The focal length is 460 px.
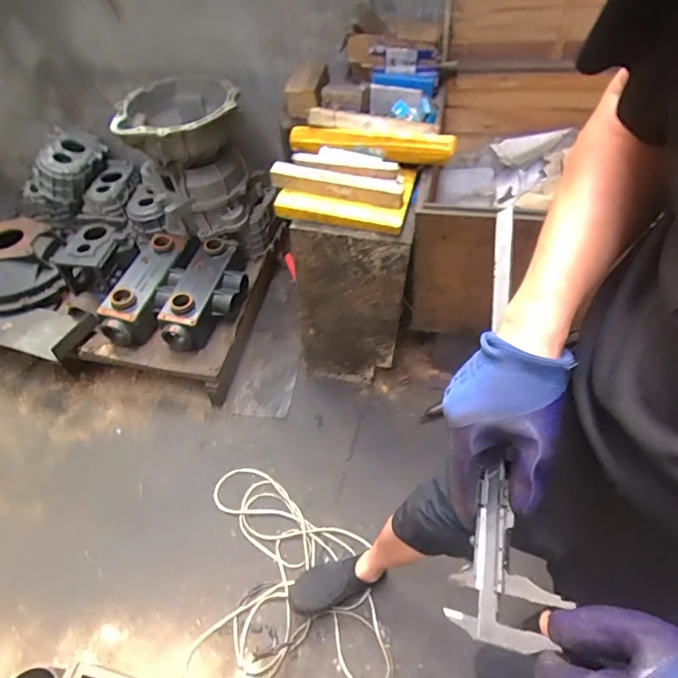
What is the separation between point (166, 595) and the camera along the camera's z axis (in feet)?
3.56

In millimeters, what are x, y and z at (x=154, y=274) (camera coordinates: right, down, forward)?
(-539, -188, 1350)

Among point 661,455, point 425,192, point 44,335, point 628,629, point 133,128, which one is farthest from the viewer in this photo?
point 44,335

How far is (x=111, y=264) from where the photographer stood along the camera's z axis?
1.35 metres

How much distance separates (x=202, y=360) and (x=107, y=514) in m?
0.46

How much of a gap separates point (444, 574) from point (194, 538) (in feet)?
2.06

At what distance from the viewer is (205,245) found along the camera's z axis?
1374 millimetres

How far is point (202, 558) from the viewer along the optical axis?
1.14 meters

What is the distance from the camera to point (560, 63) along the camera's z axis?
1148 millimetres

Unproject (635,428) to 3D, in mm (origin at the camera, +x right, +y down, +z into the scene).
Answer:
(201, 60, 313)

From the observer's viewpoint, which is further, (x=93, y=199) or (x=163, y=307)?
(x=93, y=199)

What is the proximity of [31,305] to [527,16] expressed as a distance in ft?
5.16

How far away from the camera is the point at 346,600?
3.472ft

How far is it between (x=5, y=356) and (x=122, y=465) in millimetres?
574

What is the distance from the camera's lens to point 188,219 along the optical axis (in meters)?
1.36

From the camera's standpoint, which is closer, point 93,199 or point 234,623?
point 234,623

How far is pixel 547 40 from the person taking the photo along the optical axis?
111.8cm

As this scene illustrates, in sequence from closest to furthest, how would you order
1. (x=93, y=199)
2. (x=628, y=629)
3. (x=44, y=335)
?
(x=628, y=629), (x=44, y=335), (x=93, y=199)

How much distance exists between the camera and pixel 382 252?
98.1 cm

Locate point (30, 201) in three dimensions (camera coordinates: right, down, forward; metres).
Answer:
(-1.089, -0.484, 1.633)

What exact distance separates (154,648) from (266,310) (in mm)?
925

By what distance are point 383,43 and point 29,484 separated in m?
1.45
